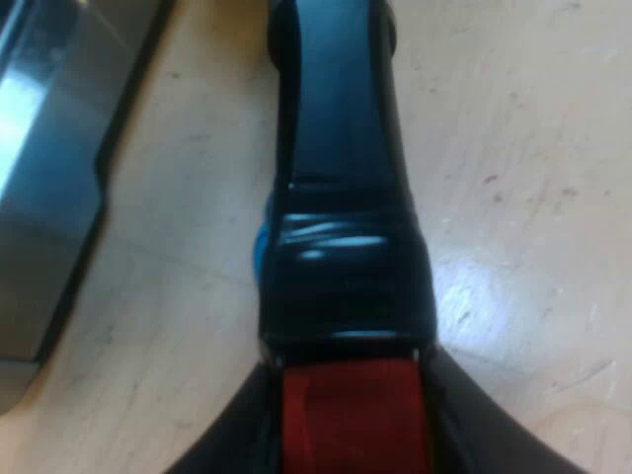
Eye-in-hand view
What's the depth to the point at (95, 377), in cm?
That's 20.5 cm.
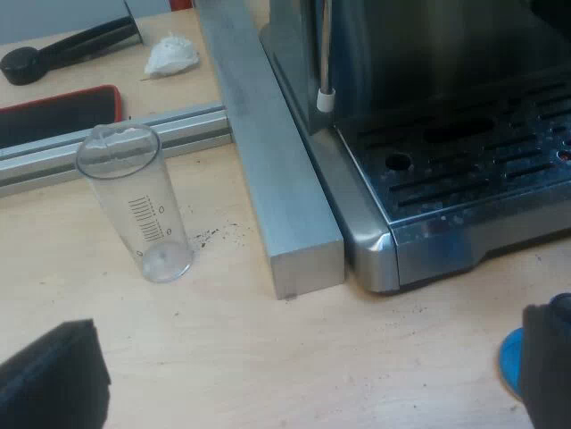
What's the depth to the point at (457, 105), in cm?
That's 42.9 cm.
